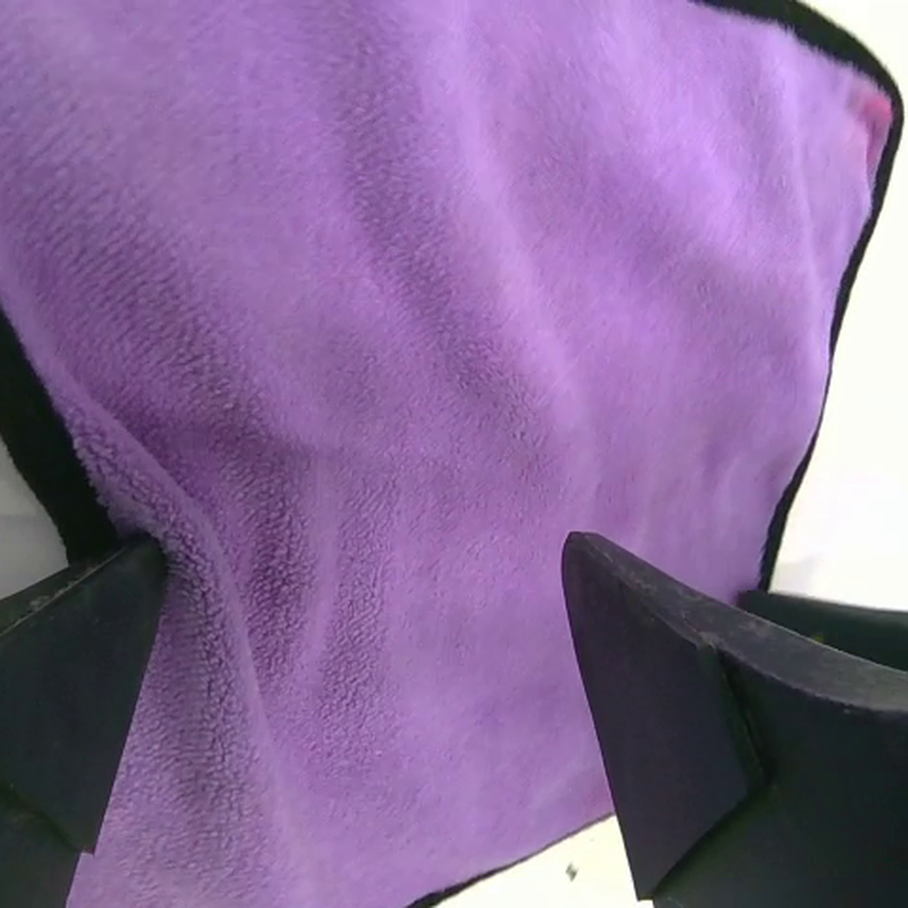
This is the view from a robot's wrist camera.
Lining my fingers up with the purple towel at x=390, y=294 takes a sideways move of 6 millimetres right.
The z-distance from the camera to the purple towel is 156 millimetres.
